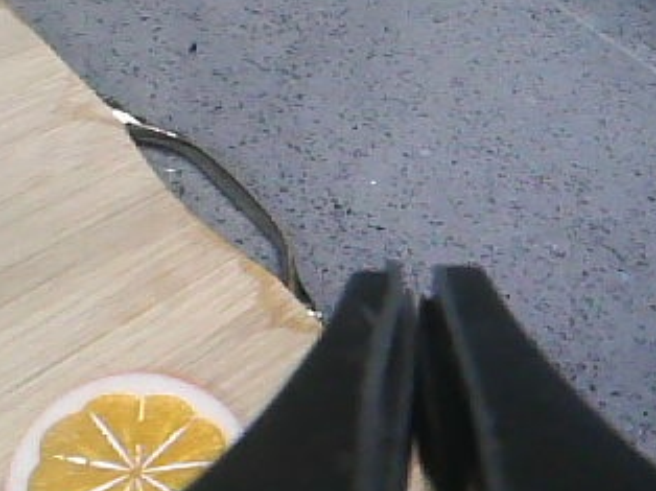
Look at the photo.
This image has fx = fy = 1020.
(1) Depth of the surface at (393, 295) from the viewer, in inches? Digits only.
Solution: 4.5
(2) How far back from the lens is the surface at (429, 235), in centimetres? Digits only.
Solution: 35.3
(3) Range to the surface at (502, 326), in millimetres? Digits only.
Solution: 106
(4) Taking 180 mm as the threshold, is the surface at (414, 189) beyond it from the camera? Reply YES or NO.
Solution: YES
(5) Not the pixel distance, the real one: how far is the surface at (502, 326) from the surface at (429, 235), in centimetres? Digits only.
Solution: 24.8
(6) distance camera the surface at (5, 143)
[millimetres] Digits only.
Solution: 333
